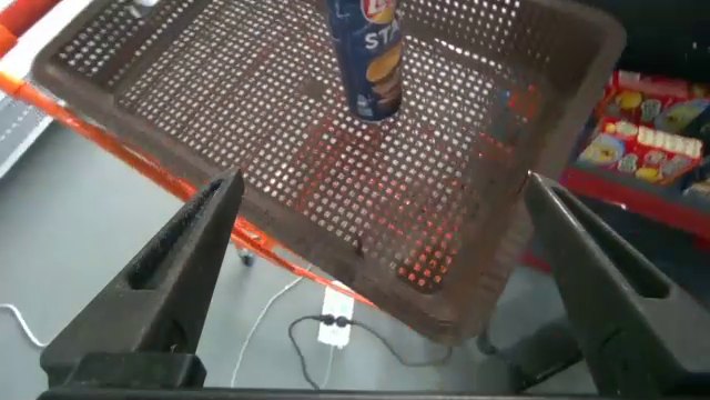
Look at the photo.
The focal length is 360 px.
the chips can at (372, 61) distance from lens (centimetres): 32.6
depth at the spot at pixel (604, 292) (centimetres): 8.4
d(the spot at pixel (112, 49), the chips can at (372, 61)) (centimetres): 34.6
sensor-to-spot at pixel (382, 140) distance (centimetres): 41.4
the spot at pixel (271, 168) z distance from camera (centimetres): 41.9
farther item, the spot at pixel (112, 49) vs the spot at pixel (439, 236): spot at pixel (112, 49)
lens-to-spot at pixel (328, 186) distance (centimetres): 40.5
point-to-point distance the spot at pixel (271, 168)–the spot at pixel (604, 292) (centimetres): 37.3
